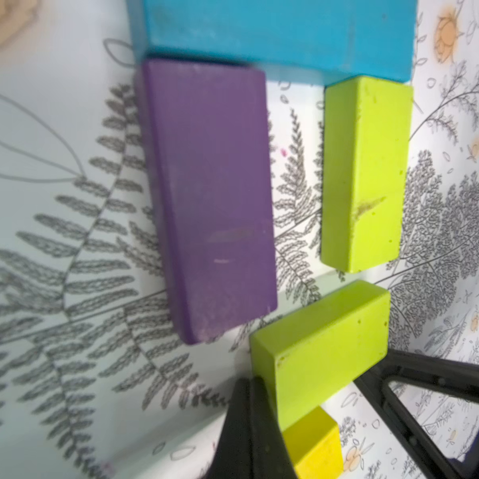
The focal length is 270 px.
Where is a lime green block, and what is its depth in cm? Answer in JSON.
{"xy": [367, 105], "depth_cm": 8.4}
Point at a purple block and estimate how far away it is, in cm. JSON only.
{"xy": [202, 110], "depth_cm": 5.8}
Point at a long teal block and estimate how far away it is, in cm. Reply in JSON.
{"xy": [319, 42], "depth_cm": 7.0}
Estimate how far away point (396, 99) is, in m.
0.09
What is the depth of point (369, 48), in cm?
8.0
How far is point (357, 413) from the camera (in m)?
0.14
